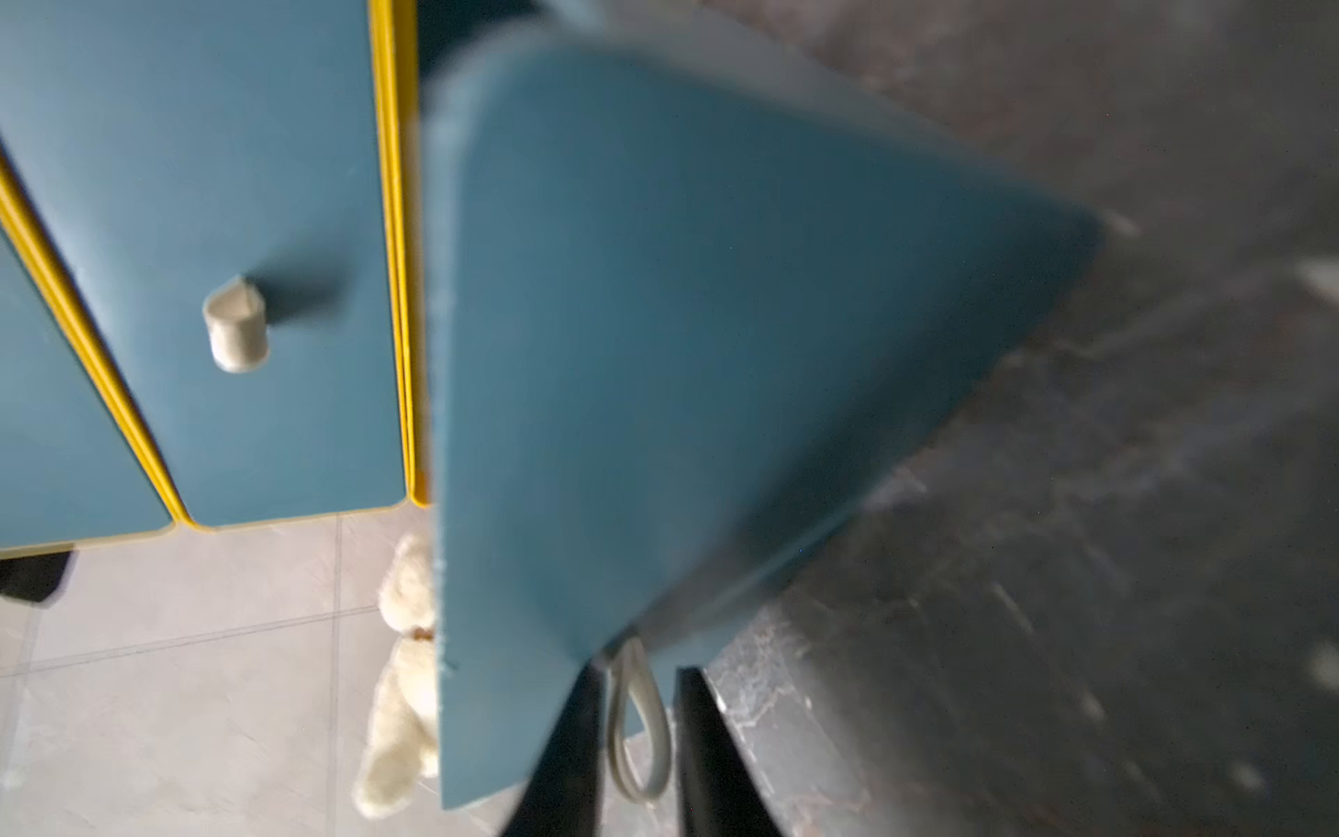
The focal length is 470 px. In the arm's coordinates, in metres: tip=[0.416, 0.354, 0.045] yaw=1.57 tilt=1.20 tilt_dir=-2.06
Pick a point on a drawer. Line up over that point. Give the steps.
Drawer: at (188, 120)
Spot straight below the gripper: (647, 687)
Gap right in the image ≈ -0.044 m
Gap up in the image ≈ 0.110 m
Image right, in the arm's axes = (cos(yaw), sin(yaw)) = (cos(1.57), sin(1.57)) = (0.001, 1.000)
Image up, in the arm's axes = (-sin(yaw), cos(yaw)) = (-1.000, 0.001)
Move = gap right · image right + gap up · image up = -0.044 · (0.001, 1.000) + 0.110 · (-1.000, 0.001) = (-0.110, -0.044) m
New position = tip + move = (0.416, 0.354) + (-0.110, -0.044) = (0.306, 0.310) m
Length of the move = √((-0.110)² + (-0.044)²) = 0.118 m
Lined up to begin with (within 0.02 m)? 0.118 ≥ 0.02, so no
